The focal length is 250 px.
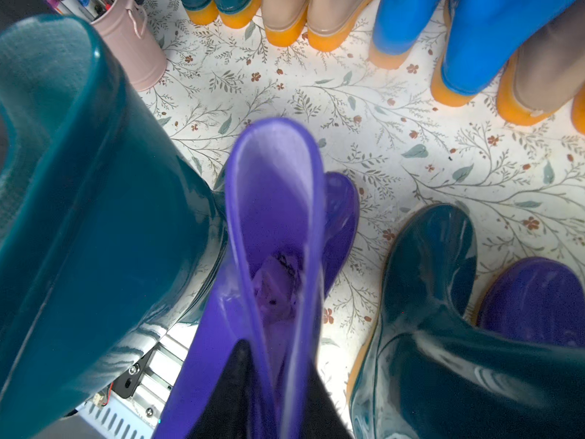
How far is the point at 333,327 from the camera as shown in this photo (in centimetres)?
30.4

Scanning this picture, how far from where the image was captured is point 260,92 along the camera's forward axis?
0.383 metres

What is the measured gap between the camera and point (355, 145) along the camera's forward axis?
1.160 ft

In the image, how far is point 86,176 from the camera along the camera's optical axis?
7.8cm

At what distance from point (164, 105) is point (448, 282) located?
45.1 centimetres

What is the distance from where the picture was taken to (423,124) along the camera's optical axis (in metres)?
0.354

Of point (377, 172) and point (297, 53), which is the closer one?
point (377, 172)

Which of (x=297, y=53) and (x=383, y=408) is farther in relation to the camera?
(x=297, y=53)

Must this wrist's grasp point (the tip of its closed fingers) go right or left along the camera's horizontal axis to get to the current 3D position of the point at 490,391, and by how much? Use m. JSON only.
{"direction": "right", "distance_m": 0.098}

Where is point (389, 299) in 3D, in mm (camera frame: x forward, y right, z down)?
(263, 98, 77)

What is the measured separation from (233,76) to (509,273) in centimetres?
44.0

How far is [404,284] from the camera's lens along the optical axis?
0.844 ft

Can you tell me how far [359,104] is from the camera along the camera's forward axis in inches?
14.47

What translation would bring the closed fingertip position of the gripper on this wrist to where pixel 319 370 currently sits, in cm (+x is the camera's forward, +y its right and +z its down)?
(20.0, 3.7, 11.6)

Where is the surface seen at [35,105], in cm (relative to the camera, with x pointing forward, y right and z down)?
(7.9, -9.1, -3.7)

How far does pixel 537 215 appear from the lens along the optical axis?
320mm

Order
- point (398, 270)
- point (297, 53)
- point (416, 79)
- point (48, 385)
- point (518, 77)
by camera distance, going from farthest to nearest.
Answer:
point (297, 53), point (416, 79), point (518, 77), point (398, 270), point (48, 385)

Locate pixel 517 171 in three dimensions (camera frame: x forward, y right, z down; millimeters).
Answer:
(333, 281, -57)

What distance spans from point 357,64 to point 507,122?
214 mm

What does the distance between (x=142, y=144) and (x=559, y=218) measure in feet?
1.431

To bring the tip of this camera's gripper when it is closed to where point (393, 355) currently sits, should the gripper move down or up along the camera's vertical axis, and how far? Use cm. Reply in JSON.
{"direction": "down", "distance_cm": 5.3}

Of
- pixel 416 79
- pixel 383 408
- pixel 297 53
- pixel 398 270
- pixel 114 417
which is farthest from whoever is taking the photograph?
pixel 297 53

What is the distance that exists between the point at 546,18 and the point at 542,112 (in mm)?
117

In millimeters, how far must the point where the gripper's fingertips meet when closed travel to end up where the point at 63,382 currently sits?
87

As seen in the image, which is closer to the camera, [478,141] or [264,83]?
[478,141]

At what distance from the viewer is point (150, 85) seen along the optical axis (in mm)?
395

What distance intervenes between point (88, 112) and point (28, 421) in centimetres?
11.0
